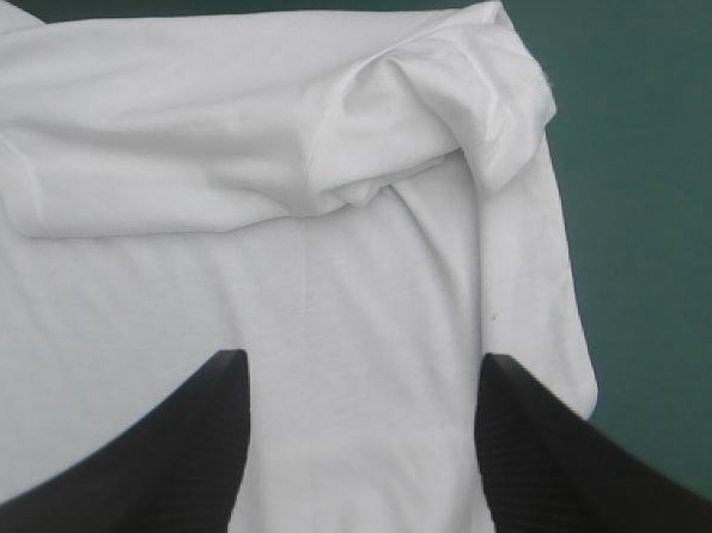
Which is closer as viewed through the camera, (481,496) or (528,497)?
(528,497)

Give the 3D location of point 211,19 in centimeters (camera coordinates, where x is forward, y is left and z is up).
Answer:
(33.6, 8.3, 14.2)

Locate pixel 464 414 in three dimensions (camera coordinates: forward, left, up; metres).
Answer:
(0.313, -0.057, -0.077)

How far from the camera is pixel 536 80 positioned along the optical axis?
0.278 meters

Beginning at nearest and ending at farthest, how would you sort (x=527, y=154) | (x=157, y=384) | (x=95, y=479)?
(x=95, y=479), (x=527, y=154), (x=157, y=384)

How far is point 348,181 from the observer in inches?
11.49

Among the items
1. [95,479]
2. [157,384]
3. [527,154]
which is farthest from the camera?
[157,384]

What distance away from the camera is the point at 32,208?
351 millimetres

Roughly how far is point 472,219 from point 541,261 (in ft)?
0.136

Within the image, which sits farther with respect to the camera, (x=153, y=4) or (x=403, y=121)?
(x=153, y=4)

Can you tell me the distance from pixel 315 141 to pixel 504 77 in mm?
94

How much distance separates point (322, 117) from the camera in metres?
0.282

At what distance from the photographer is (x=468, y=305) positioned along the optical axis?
0.314 metres

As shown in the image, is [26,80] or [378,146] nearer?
[378,146]

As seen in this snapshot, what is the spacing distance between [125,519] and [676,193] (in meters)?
0.301

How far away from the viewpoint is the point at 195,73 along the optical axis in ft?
1.099

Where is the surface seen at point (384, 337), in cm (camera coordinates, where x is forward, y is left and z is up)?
(32.1, -1.6, -3.8)

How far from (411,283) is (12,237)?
0.243 meters

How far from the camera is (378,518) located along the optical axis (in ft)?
1.048

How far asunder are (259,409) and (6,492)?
16.4 centimetres

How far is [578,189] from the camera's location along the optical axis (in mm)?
303

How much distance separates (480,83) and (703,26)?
0.125 meters

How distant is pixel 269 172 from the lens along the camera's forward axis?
0.312m
